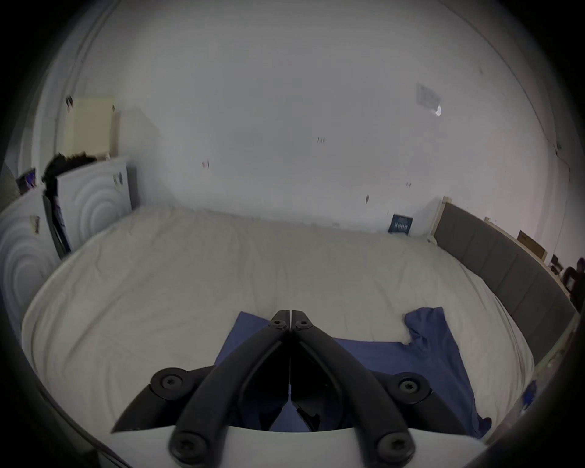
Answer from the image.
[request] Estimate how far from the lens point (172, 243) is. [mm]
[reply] Its depth is about 561 millimetres.
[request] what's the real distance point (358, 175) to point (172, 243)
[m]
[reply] ~0.992 metres
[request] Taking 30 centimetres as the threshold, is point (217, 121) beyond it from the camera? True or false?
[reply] True
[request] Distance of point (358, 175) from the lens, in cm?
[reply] I'd estimate 92.3 centimetres.
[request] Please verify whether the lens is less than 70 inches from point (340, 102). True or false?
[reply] True
